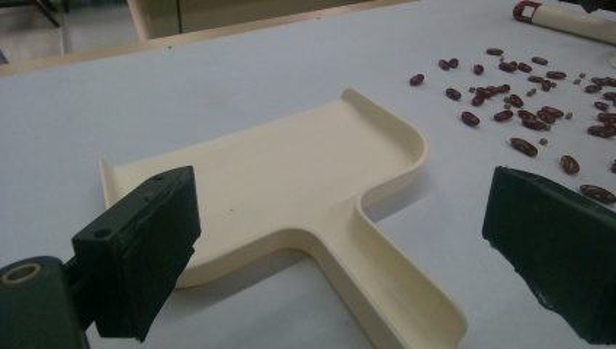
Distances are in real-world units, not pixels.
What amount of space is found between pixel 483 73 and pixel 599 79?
0.099 metres

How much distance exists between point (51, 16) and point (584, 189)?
3583 mm

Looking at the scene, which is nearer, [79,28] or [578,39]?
[578,39]

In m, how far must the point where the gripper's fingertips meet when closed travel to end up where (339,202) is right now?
0.063

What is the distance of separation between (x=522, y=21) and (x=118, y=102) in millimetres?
504

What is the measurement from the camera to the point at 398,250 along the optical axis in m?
0.137

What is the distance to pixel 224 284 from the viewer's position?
13.7cm

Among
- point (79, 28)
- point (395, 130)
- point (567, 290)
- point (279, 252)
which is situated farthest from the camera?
point (79, 28)

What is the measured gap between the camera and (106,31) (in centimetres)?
236.3

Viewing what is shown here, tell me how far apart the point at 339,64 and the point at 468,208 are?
200mm

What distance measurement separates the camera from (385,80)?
0.290m

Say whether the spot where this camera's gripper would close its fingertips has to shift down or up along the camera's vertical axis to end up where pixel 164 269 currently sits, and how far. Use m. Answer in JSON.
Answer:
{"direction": "down", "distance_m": 0.021}

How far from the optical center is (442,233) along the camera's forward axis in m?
0.159

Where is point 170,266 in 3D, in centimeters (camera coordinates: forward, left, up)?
(7.8, 3.4, -2.3)

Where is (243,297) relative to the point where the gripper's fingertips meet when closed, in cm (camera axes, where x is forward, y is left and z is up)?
(2.1, 3.7, -5.0)

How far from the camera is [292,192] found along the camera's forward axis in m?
0.178

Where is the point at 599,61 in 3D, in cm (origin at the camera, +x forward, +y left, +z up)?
(32.5, -30.2, 11.7)

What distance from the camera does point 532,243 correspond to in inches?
3.12

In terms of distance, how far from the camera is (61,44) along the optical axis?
2269 millimetres

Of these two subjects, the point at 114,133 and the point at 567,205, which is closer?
the point at 567,205

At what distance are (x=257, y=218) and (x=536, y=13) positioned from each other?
0.471m

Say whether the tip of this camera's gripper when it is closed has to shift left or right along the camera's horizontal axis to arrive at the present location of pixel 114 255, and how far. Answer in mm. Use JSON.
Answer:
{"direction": "left", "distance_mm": 47}

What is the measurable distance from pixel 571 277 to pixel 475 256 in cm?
8.5

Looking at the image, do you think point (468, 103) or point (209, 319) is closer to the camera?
point (209, 319)

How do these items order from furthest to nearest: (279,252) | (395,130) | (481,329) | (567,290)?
(395,130)
(279,252)
(481,329)
(567,290)

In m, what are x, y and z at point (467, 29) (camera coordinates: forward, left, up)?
(0.405, -0.206, 0.187)

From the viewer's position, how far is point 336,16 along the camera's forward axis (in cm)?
43.9
